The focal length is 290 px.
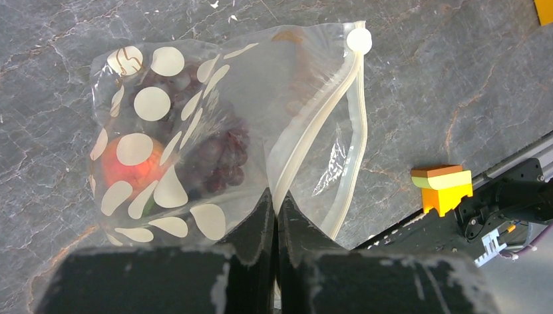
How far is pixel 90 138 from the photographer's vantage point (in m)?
0.298

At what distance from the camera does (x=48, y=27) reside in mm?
287

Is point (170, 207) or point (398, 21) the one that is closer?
point (170, 207)

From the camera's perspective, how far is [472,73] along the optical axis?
455 mm

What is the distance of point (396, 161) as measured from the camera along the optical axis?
1.344ft

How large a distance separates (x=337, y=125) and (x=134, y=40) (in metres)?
0.256

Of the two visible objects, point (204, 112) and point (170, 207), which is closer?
point (170, 207)

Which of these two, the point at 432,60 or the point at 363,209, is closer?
the point at 363,209

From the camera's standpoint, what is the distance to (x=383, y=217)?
0.403 m

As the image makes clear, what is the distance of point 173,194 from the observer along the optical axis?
30.5 centimetres

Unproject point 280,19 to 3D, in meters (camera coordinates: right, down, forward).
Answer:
(0.005, -0.172, 0.359)

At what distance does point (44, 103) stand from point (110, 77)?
0.066 m

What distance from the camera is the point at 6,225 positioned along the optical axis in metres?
0.277

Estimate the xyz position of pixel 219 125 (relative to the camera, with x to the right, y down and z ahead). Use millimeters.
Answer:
(-65, -36, 327)

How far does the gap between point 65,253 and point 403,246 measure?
0.417 meters

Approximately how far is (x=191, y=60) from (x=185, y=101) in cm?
4.7

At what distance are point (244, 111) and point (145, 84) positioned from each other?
0.110 meters

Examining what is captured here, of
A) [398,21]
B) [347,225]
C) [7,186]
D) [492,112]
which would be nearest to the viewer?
[7,186]

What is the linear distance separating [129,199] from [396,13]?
42.7cm

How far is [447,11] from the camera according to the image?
44.0 cm

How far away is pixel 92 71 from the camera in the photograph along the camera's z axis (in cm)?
29.8

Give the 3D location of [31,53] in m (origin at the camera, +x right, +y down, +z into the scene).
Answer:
(-0.240, -0.101, 0.283)

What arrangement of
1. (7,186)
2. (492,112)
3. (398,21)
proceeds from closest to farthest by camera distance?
1. (7,186)
2. (398,21)
3. (492,112)
